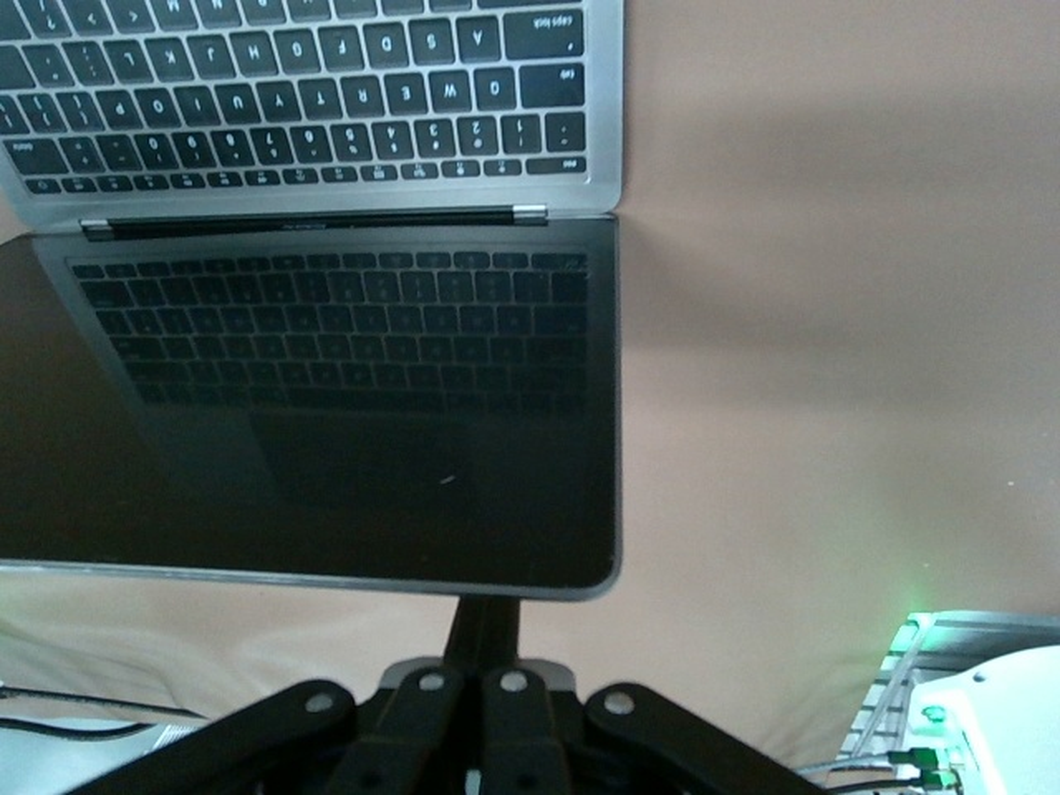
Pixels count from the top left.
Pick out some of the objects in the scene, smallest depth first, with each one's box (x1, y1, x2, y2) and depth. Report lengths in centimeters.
1. silver laptop: [0, 0, 621, 600], 25.7 cm
2. black cable: [0, 719, 156, 742], 64.0 cm

